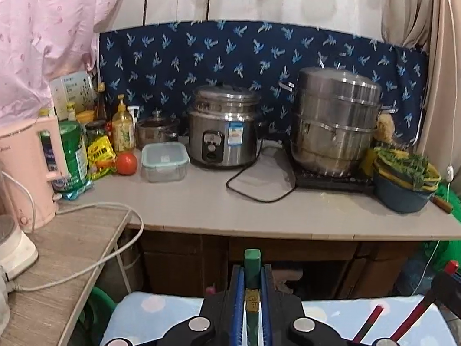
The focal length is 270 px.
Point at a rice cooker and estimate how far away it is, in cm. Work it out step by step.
Pixel: (223, 134)
Edge pixels: (221, 168), (225, 86)
Size in pixels = sqrt((225 - 221)^2 + (168 - 86)^2) = 82 px
True size: about 26.6 cm
Distance from the camera = focal length * true size / size in pixels = 270 * 26.6 / 82 = 87.6 cm
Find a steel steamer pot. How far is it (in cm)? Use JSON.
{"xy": [338, 121], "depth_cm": 71.4}
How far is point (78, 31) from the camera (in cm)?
66.7
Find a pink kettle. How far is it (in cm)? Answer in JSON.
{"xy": [30, 163], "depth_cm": 43.5}
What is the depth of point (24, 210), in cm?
44.4
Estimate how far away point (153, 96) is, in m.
1.03
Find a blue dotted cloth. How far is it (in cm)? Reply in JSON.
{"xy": [160, 311], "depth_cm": 44.3}
